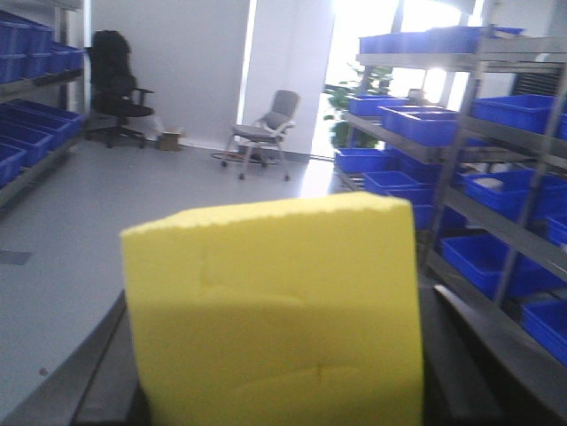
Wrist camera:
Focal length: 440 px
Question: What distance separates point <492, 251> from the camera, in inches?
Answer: 102.6 in.

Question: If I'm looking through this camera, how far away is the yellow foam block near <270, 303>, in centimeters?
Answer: 7.5 cm.

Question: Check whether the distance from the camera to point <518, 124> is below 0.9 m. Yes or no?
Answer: No.

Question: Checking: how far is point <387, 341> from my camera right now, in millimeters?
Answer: 77 mm.

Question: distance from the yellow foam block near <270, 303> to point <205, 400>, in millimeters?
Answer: 22 mm.

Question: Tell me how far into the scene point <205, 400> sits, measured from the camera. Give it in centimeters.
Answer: 7.9 cm.

